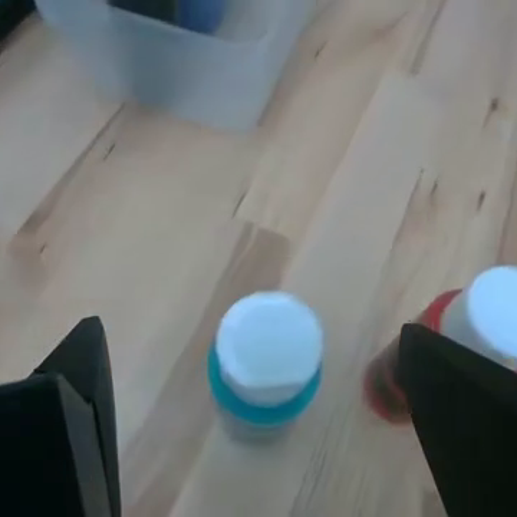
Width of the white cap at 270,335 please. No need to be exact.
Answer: Just about 1 inch.
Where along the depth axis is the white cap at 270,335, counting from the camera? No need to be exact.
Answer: 5 inches or so.
